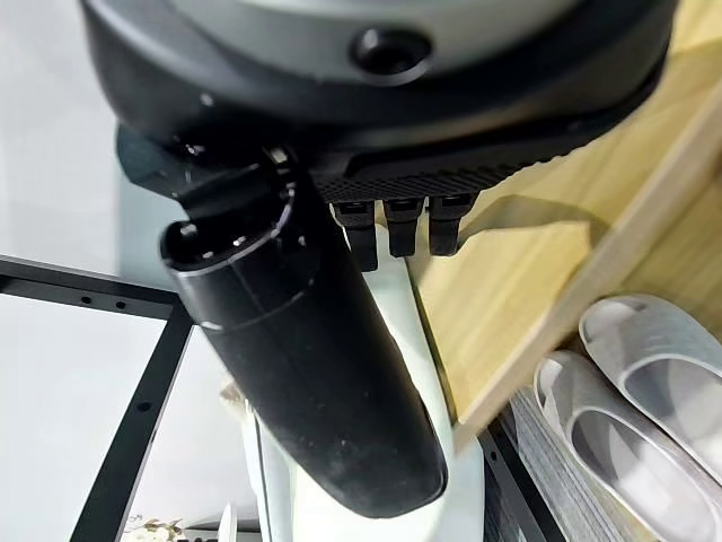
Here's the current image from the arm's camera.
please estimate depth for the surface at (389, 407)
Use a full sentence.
Measured from the camera, the surface at (389, 407) is 0.074 meters away.

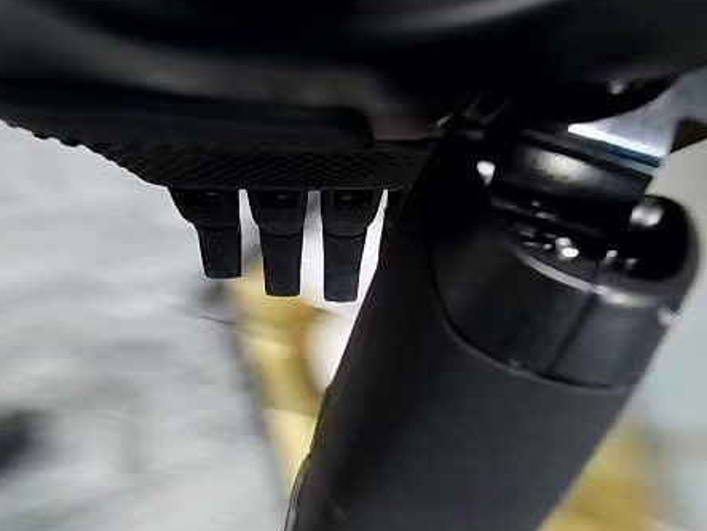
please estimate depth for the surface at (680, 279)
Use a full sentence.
Measured from the camera, the surface at (680, 279) is 0.053 meters away.

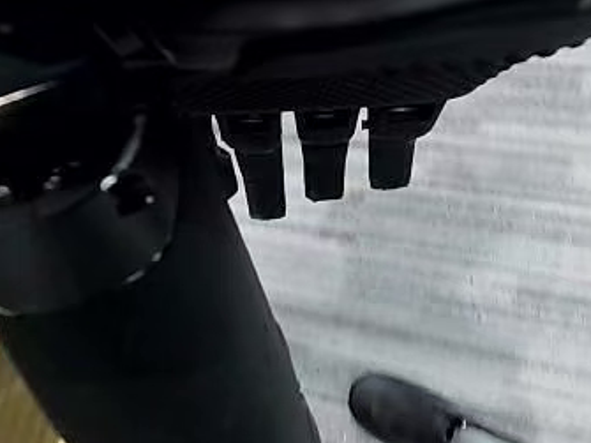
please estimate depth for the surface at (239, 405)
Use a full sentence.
Measured from the camera, the surface at (239, 405) is 0.070 meters away.

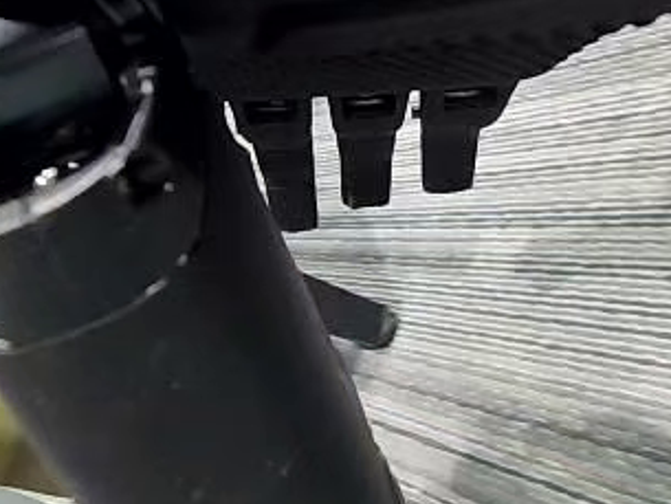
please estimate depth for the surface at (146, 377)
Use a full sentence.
Measured from the camera, the surface at (146, 377) is 0.063 meters away.

